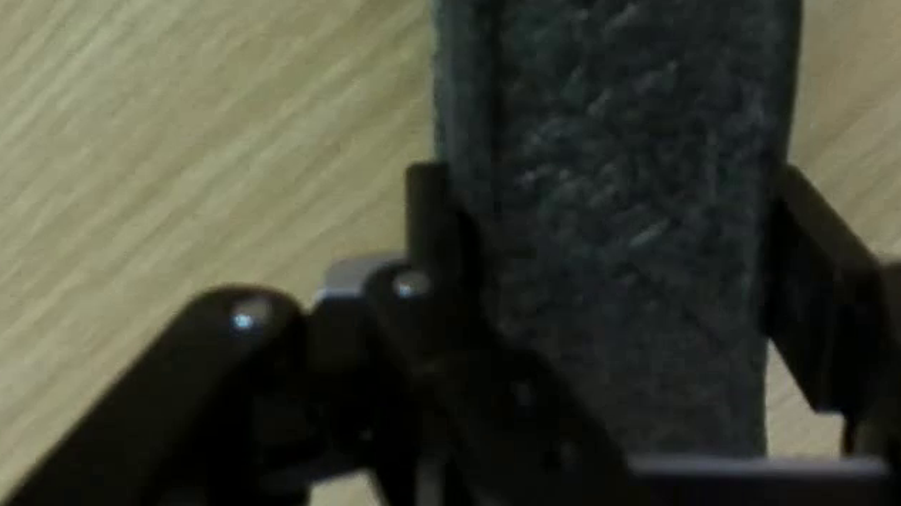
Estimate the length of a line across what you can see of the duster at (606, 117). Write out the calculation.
Real size ~ 5.0 cm
Opposite edges: (436, 117), (792, 117)
Apparent size = 792 - 436 = 356 px
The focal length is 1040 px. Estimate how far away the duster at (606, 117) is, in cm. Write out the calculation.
Distance = focal length * real size / apparent size = 1040 * 5.0 / 356 = 14.6 cm
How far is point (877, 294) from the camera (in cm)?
12.5
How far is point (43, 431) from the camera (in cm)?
21.8
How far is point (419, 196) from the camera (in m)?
0.152
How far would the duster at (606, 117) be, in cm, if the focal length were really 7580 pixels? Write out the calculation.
Distance = focal length * real size / apparent size = 7580 * 5.0 / 356 = 106.5 cm
